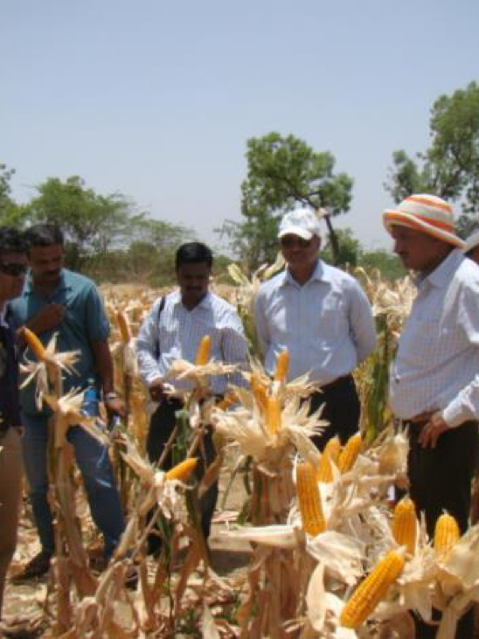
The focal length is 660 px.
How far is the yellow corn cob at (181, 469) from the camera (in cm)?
217.0
